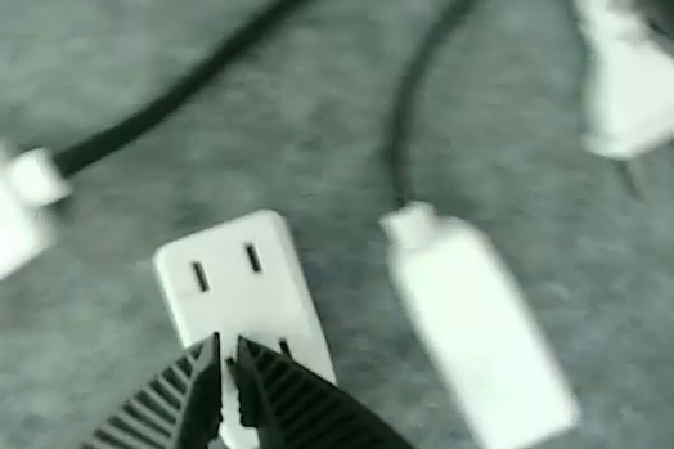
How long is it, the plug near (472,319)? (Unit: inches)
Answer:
2.2 inches
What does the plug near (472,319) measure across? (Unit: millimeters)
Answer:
22 millimeters
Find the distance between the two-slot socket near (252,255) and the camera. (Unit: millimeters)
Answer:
126 millimeters
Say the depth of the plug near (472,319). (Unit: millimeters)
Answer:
121 millimeters
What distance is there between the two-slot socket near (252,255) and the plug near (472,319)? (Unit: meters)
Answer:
0.048 meters
